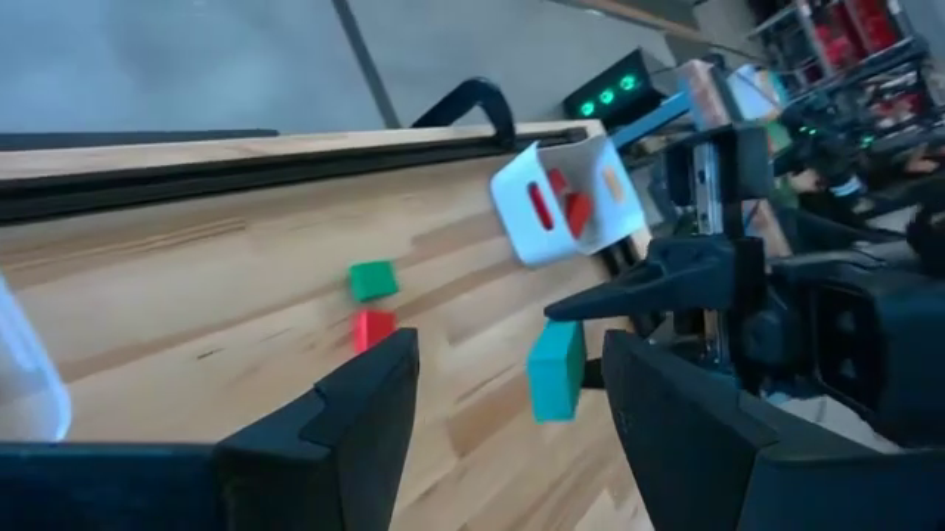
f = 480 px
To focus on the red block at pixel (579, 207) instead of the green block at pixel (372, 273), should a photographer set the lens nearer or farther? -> Farther
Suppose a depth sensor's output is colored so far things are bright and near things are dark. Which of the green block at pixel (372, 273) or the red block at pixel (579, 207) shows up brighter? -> The red block
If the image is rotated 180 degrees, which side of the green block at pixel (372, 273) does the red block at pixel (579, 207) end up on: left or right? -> Left
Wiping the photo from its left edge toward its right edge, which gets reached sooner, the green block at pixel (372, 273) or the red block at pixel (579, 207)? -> The green block
